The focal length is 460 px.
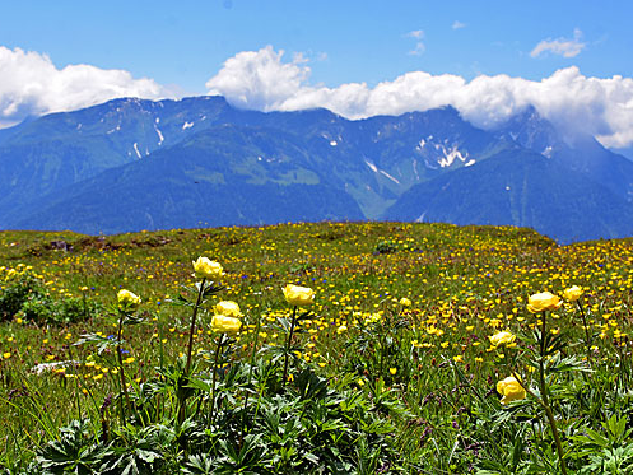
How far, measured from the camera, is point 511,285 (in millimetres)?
10164

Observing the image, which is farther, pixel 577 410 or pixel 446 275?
pixel 446 275

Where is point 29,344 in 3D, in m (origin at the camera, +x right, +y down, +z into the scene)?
(-4.44, 1.66, 6.92)

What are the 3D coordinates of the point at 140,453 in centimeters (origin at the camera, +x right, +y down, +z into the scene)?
(-84, 103, 215)

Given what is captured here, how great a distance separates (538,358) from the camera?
6.69 feet

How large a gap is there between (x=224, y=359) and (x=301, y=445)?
639 millimetres

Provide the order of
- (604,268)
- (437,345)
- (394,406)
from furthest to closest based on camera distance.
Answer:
(604,268) → (437,345) → (394,406)

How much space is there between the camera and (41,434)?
2933 mm

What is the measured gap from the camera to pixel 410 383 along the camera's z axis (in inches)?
158

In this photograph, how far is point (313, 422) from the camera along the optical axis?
8.22 feet

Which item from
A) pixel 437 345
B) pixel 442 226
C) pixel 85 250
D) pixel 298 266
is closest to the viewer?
pixel 437 345

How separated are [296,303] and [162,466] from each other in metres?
1.09

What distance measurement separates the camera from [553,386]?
2290mm

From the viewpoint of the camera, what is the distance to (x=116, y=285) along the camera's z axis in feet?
41.6

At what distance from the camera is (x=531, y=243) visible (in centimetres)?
2296

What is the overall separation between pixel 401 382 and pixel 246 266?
41.2 ft

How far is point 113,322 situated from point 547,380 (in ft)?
10.3

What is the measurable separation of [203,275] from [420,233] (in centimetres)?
2203

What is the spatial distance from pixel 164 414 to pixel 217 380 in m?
0.61

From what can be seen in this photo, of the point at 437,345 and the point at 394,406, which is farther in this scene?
the point at 437,345

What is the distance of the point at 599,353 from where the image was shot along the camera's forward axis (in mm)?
4470

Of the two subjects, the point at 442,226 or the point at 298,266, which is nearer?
the point at 298,266

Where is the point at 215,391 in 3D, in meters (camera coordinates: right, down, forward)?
(-0.55, 0.84, 2.45)
